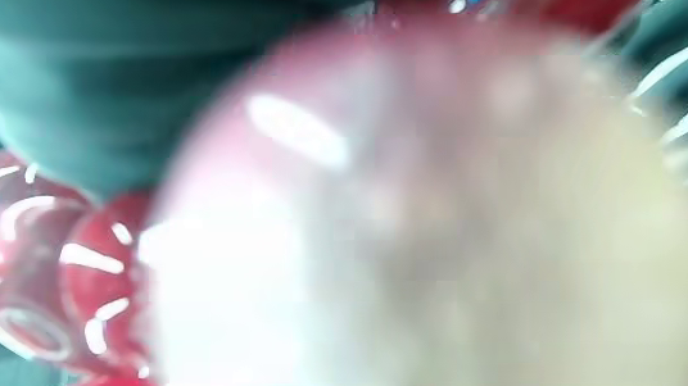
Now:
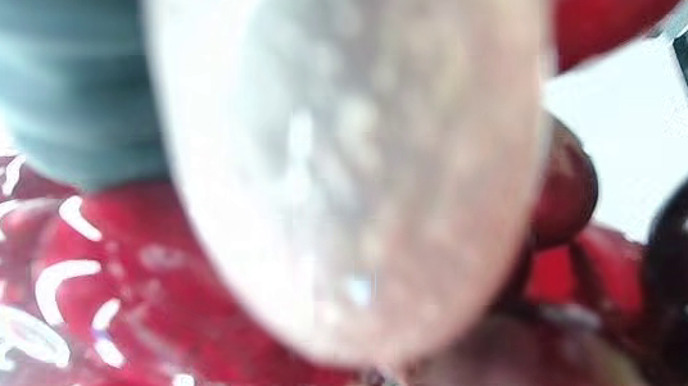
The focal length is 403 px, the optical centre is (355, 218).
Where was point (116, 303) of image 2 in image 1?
moved
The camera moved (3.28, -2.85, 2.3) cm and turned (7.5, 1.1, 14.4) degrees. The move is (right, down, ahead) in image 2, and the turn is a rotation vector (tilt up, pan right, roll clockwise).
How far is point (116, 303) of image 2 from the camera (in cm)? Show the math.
Same point in image 1: it moved, so can't triangulate
Depth ~ 5.9 cm
